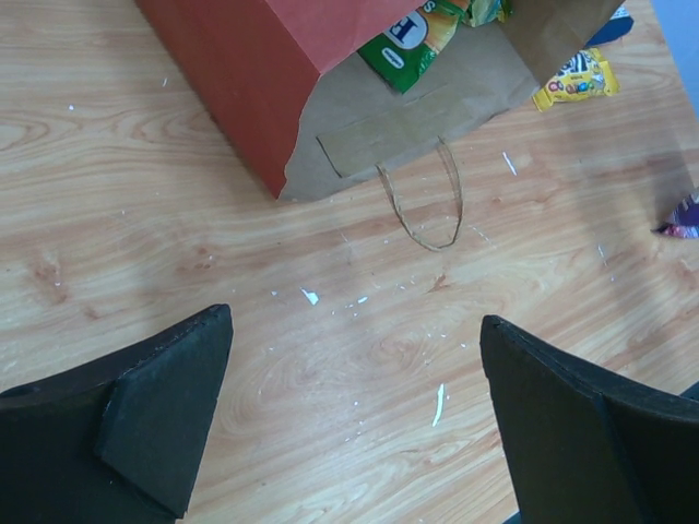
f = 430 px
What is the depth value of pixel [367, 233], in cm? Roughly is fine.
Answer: 35
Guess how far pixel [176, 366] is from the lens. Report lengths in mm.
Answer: 105
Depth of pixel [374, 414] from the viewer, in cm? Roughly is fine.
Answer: 32
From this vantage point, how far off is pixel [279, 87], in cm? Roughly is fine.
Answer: 20
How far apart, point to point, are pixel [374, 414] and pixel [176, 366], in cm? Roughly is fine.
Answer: 24
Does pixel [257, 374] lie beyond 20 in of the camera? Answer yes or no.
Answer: no
